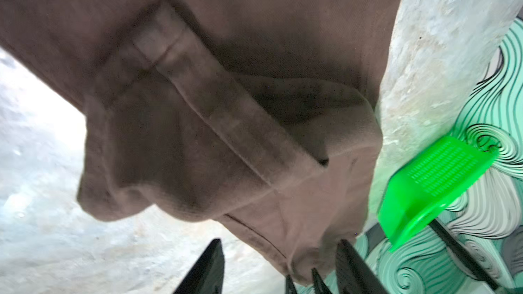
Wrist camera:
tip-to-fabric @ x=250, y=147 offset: 14 mm left, 18 mm up, 43 mm forward
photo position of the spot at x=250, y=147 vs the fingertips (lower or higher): higher
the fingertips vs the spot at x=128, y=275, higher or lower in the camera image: higher
